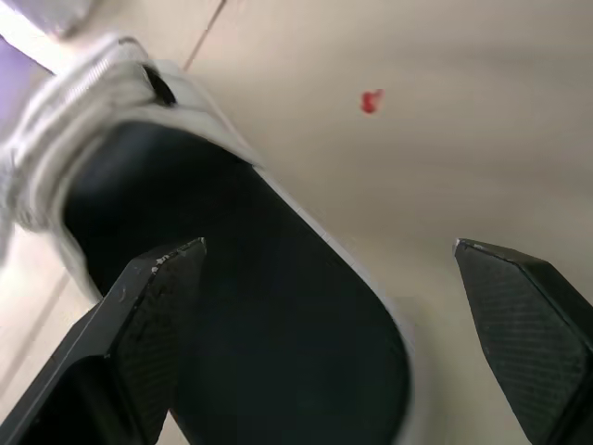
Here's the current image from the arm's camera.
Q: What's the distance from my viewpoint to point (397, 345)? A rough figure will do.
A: 10 centimeters.
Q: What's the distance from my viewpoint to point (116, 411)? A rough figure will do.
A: 6 centimeters.
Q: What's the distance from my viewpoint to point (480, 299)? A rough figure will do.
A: 9 centimeters.
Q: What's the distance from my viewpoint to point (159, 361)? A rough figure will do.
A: 7 centimeters.
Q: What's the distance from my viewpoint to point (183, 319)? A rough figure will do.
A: 8 centimeters.
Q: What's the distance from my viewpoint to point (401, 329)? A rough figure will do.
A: 11 centimeters.
